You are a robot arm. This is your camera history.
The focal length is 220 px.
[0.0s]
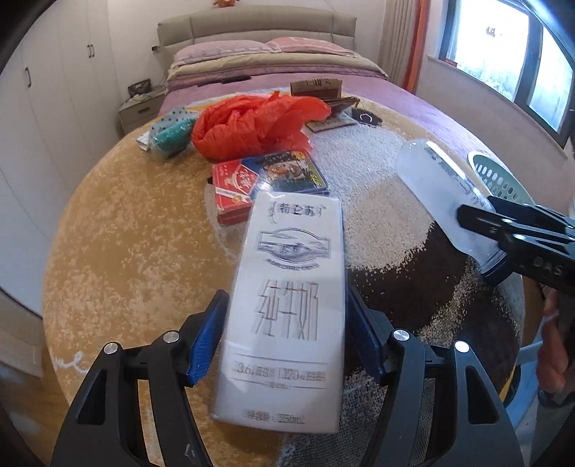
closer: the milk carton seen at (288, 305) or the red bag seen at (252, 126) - The milk carton.
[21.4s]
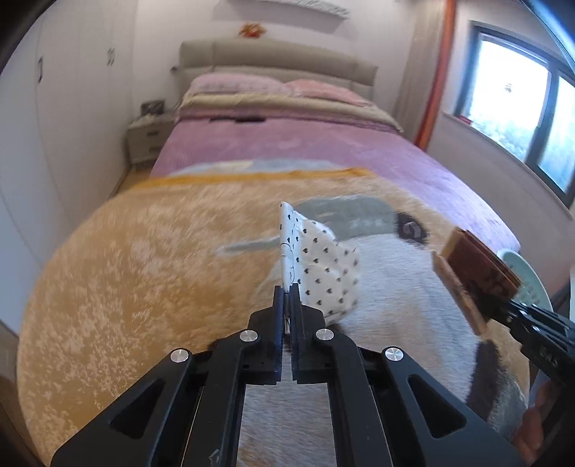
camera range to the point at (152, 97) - 147.6cm.
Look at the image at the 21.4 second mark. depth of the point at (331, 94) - 138.1cm.
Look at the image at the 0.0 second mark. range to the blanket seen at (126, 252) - 15.2cm.
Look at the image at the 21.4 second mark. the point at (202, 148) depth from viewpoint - 80.1cm.
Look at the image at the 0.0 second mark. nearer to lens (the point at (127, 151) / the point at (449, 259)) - The point at (449, 259).
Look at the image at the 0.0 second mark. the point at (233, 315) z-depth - 9.5cm.
